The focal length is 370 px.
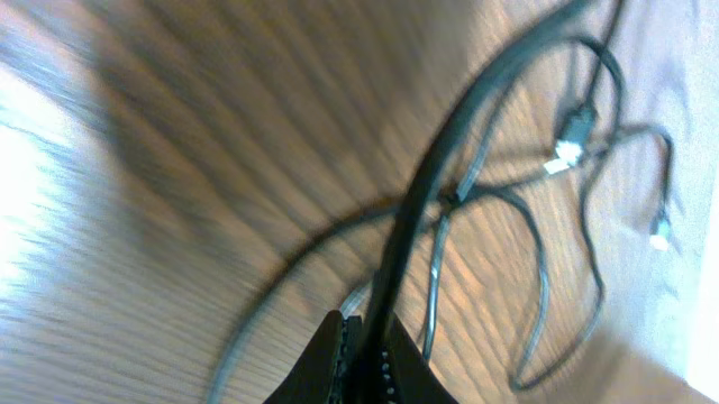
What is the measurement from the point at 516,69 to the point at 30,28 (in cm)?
16.3

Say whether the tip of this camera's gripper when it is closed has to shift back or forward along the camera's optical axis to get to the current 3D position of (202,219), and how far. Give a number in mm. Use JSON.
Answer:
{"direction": "forward", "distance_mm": 17}

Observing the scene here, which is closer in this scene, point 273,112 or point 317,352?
point 317,352

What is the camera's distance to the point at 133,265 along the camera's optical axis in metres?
0.11

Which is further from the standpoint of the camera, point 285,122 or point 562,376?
point 562,376

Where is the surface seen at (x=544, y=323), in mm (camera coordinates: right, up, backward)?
(142, -95, -283)

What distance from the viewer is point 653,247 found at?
0.36 metres

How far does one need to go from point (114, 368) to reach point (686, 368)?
107.9 cm

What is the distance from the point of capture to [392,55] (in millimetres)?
125

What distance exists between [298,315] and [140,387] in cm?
5.8

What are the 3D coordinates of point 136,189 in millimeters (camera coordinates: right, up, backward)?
(-62, 4, -100)

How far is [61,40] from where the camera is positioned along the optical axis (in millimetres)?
81

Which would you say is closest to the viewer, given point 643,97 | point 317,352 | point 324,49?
point 317,352

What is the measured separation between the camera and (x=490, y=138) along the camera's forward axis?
0.17 meters

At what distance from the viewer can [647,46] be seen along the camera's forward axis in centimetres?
21.0

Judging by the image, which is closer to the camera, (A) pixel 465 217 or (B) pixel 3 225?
(B) pixel 3 225

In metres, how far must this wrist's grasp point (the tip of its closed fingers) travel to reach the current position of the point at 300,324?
0.06

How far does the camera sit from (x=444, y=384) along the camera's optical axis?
23.6 cm

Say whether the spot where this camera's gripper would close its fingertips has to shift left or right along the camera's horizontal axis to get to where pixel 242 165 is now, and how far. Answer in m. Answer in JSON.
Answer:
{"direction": "left", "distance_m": 0.036}

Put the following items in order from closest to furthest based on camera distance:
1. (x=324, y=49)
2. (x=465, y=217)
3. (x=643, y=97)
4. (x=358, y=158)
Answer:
(x=324, y=49), (x=358, y=158), (x=465, y=217), (x=643, y=97)

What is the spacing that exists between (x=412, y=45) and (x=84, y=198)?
0.11 m

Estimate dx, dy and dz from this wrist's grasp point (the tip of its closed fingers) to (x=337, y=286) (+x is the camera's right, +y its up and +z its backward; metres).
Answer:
(-0.009, -0.002, -0.058)

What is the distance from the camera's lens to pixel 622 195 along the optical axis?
0.889 ft

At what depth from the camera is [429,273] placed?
0.18 m

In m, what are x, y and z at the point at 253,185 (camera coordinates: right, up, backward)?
(-0.035, 0.005, -0.117)

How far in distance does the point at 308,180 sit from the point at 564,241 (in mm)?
202
